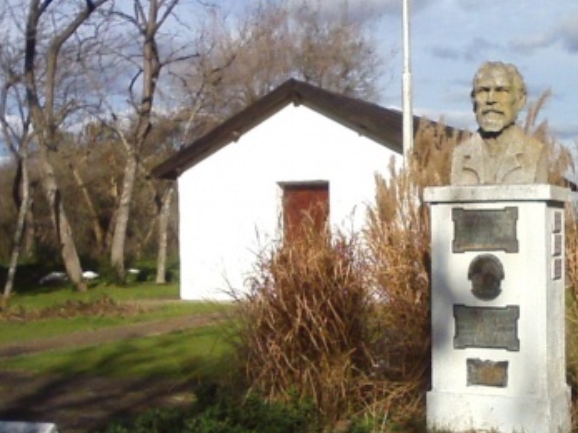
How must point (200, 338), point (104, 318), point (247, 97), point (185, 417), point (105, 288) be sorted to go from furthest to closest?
point (247, 97) > point (105, 288) > point (104, 318) > point (200, 338) > point (185, 417)

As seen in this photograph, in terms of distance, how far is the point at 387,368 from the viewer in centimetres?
898

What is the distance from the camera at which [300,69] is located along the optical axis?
4425 cm

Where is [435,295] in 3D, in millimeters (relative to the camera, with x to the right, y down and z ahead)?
(1091, 589, 8174)

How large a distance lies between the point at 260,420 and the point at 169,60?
24.2m

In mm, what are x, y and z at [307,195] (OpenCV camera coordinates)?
(372, -421, 22266)

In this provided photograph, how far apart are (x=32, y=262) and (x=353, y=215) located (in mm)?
30548

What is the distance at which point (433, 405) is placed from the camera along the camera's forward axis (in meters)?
8.13

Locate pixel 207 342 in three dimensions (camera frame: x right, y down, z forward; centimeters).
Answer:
(-108, 166, 1454)

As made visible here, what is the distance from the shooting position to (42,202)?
42.2 metres

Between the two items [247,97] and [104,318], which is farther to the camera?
[247,97]

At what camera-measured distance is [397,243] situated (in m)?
8.98

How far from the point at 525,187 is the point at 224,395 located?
2842 mm

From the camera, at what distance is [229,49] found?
1624 inches

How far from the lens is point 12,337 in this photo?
16846mm

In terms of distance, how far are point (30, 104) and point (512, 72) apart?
20575 millimetres

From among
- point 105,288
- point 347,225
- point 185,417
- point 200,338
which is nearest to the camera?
point 185,417

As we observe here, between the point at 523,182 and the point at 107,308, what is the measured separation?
13.7 meters

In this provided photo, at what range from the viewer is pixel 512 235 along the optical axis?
7921mm

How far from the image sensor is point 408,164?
940 centimetres

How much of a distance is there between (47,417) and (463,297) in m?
3.88

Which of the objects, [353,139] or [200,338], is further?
[353,139]

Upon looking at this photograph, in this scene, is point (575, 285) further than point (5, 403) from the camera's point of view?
No
